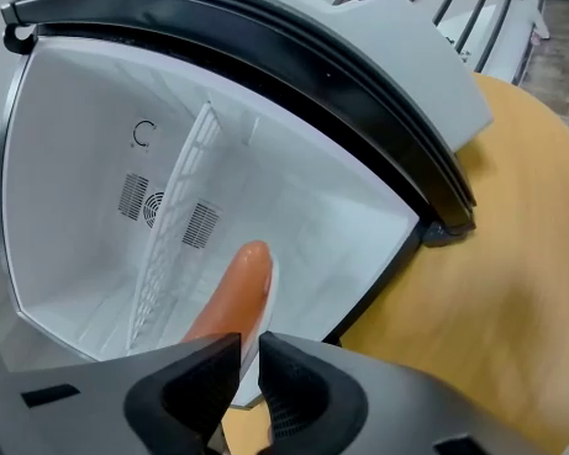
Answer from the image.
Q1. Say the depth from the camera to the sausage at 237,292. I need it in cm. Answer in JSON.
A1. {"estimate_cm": 12.5}

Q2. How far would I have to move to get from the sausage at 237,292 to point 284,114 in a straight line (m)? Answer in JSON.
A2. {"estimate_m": 0.130}

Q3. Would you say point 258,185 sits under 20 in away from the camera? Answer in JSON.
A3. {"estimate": true}

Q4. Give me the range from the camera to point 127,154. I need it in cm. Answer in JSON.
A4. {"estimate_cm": 26.0}

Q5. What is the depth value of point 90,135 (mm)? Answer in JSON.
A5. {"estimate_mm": 171}

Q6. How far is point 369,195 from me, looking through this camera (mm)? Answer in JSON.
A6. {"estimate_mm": 180}

